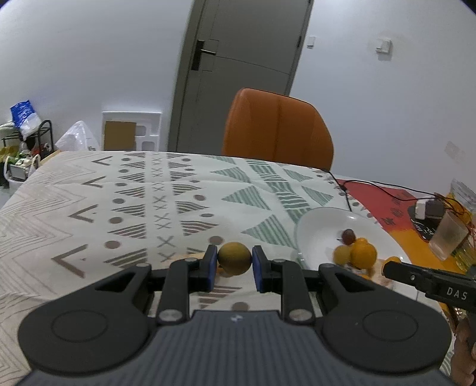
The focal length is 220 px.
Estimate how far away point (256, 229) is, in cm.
30.2
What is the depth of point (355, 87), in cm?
98.2
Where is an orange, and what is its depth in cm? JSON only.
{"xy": [364, 252], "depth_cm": 25.6}
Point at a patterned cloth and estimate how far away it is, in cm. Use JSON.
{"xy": [93, 215], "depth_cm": 24.7}
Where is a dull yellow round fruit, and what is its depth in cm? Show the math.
Pixel: (233, 255)
Endpoints: (222, 268), (247, 248)
Apparent span = √((247 − 222)² + (268 − 248)²) = 32 px
True span ≈ 2.0 cm
Depth = focal length × true span / apparent span = 220 × 2.0 / 32 = 13.8 cm
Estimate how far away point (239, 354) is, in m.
0.044
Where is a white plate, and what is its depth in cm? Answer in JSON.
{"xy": [318, 231], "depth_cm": 30.3}
